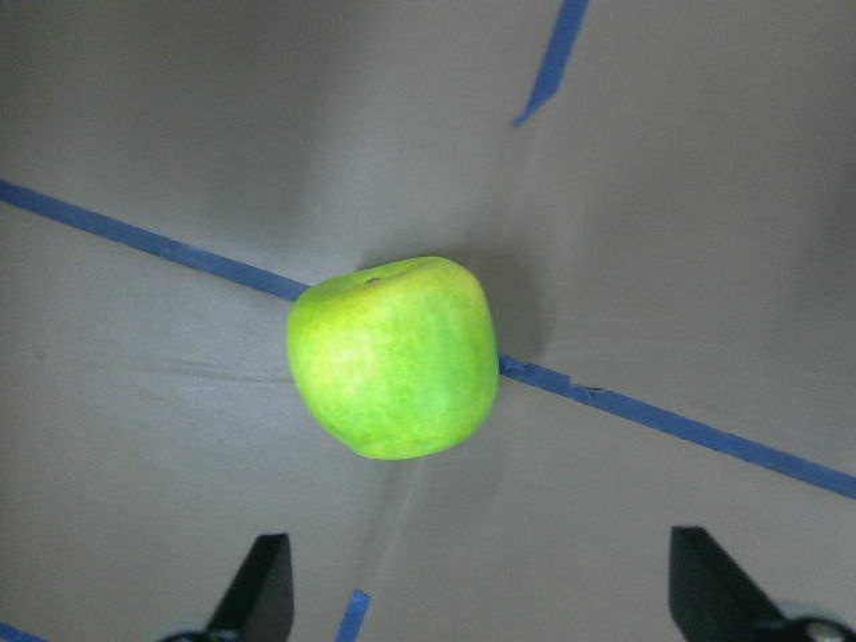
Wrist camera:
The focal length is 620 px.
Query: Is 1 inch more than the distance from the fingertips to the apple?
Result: no
